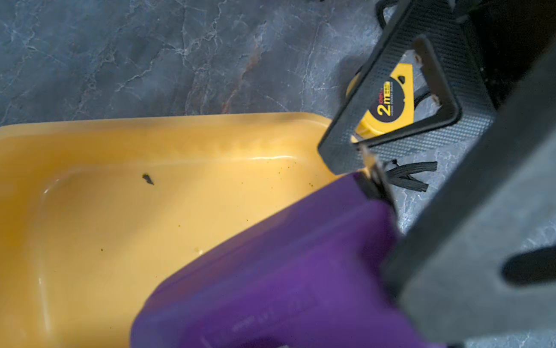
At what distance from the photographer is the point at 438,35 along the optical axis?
11.6 cm

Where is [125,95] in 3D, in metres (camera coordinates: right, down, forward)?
(-0.115, -0.054, 0.227)

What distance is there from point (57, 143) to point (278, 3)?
0.190m

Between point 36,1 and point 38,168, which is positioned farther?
point 36,1

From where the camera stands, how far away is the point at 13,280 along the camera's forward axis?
0.185 metres

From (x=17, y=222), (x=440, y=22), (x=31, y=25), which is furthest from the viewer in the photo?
(x=31, y=25)

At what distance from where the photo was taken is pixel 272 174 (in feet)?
0.780

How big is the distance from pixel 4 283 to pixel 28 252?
0.023 meters

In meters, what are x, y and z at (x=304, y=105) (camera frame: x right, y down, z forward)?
(0.023, -0.053, 0.247)

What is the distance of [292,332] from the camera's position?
5.8 centimetres

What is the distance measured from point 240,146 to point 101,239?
12.1 centimetres

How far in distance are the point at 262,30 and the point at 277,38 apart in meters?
0.014

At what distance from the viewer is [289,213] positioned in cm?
7.4

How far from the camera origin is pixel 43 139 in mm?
167

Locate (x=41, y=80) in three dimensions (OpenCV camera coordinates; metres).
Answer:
(-0.170, -0.062, 0.219)

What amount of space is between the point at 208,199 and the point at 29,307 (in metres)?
0.133

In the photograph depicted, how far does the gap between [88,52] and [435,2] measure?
23.1 cm

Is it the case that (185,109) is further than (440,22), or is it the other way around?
(185,109)

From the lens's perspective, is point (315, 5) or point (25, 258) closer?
point (25, 258)

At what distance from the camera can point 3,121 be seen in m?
0.213

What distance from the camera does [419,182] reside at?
25.5cm

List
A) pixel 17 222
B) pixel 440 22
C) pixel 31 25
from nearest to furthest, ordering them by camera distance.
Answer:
1. pixel 440 22
2. pixel 17 222
3. pixel 31 25

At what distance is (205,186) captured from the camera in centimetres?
22.9
